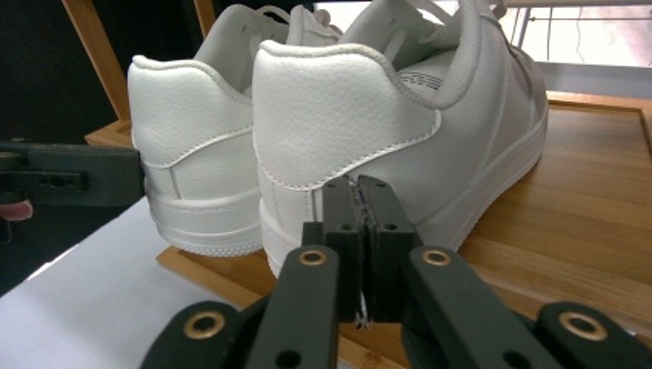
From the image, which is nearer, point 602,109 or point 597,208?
point 597,208

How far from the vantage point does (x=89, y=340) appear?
0.358m

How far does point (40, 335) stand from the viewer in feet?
1.211

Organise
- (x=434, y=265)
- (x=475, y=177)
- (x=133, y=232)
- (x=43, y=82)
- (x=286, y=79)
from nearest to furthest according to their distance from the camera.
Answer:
(x=434, y=265)
(x=286, y=79)
(x=475, y=177)
(x=133, y=232)
(x=43, y=82)

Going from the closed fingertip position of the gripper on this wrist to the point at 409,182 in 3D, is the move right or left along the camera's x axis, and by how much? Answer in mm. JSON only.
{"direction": "right", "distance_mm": 21}

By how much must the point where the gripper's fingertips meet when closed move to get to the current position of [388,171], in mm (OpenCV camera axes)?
(13, -13, 4)

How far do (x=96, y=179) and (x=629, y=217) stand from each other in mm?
287

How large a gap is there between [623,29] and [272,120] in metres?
1.915

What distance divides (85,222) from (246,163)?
1236mm

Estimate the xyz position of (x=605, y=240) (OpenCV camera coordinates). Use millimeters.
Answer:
(142, 28, 168)

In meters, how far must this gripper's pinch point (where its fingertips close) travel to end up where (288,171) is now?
0.033

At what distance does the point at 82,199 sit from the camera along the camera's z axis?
6.99 inches

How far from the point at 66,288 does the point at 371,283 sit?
19.26 inches

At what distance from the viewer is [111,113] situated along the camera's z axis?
114.0 centimetres

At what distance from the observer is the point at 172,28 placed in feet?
4.651

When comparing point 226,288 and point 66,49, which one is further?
point 66,49

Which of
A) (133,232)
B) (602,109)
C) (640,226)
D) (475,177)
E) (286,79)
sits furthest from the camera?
(133,232)

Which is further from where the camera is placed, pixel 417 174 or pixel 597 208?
pixel 597 208

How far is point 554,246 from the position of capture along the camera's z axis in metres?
0.168

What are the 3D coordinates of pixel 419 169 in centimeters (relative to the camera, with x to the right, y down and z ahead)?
(3.3, -0.5, 11.8)

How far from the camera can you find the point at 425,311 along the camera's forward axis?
63 millimetres

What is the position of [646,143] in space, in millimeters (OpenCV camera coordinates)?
(222, -29, 228)

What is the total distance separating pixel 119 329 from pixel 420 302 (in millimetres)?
410

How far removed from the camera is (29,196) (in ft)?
0.557

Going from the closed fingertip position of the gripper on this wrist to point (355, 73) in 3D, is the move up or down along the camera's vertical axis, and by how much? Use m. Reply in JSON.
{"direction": "up", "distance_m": 0.041}

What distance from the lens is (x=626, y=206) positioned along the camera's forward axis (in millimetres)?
185

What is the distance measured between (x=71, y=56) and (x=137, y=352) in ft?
3.486
